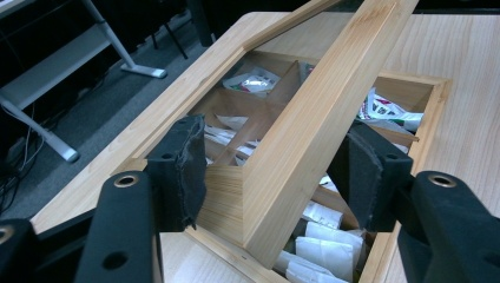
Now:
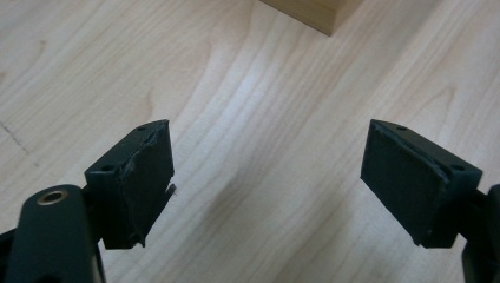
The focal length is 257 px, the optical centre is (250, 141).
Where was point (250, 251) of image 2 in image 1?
out of view
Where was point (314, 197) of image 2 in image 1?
out of view
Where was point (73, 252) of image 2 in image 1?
on the gripper
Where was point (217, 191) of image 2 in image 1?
out of view
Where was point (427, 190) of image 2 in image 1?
on the gripper
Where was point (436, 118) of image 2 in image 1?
out of view
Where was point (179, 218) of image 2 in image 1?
out of view
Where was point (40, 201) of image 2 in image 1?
on the gripper
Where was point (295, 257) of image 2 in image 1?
out of view
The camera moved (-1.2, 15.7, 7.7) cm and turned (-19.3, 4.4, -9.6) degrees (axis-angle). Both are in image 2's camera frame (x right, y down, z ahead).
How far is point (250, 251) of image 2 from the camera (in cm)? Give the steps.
Same point in image 1: out of view, so can't triangulate
Estimated depth ≈ 11.3 cm
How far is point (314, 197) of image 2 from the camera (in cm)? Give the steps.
Same point in image 1: out of view, so can't triangulate
Estimated depth ≈ 11.9 cm
